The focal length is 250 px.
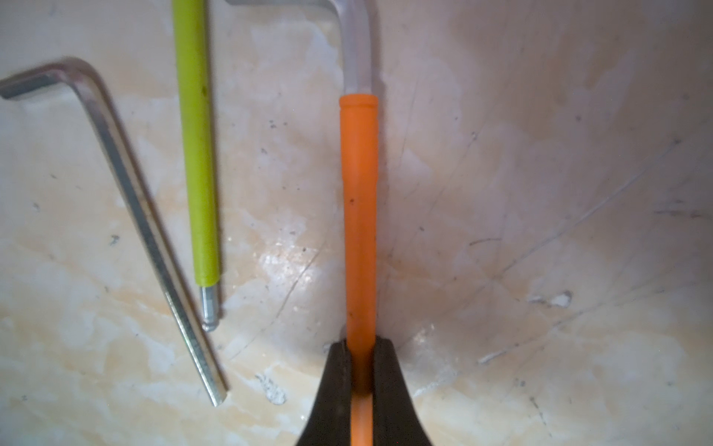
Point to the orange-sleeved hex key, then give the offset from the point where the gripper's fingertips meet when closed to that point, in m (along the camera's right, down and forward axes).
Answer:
(358, 193), offset (0.000, -0.058, -0.019)

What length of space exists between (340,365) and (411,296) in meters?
0.03

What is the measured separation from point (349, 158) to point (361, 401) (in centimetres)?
7.8

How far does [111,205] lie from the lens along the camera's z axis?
9.1 centimetres

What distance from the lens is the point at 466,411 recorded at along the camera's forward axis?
102 mm

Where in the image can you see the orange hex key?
(358, 216)

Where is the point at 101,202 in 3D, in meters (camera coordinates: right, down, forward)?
(-0.093, -0.006, 0.090)

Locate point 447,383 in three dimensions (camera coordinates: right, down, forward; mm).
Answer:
(36, 60, 99)

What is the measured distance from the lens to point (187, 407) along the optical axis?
0.11 m

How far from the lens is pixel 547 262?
8.6 cm

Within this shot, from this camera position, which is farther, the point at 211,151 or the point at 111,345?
the point at 111,345

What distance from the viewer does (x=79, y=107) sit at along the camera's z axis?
8.3cm

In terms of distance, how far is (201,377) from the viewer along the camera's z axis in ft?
0.34

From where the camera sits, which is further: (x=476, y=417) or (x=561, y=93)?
(x=476, y=417)

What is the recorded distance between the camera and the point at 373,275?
8.2cm

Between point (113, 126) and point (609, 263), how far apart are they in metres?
0.17

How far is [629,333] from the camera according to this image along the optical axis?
0.09 m

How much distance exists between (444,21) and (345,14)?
0.03 m
